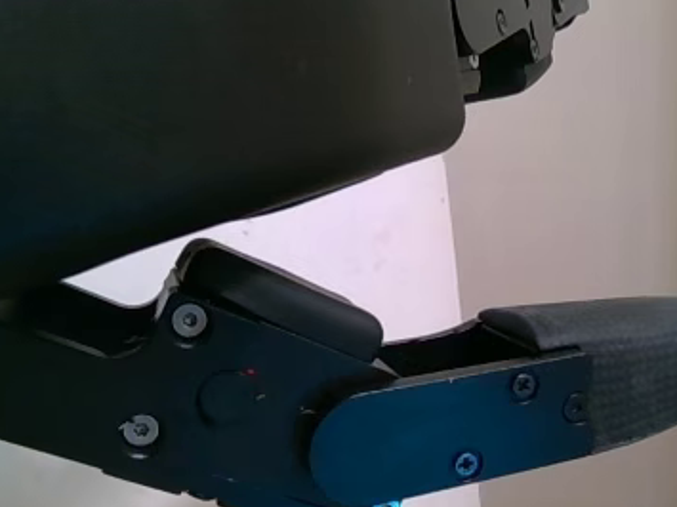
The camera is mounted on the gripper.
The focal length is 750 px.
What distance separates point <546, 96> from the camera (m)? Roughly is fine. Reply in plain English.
In this image, the depth of point <546, 96> is roughly 0.44 metres.

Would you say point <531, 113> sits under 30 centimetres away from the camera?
Nope

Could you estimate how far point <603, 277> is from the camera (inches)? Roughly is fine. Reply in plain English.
Point <603, 277> sits 18 inches from the camera.

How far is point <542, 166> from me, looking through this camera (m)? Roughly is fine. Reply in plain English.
Relative to the camera, point <542, 166> sits at a depth of 0.45 metres.

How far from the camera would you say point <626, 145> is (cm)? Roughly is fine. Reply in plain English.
Along the camera's viewing axis, point <626, 145> is 44 centimetres out.

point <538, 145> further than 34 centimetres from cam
Yep

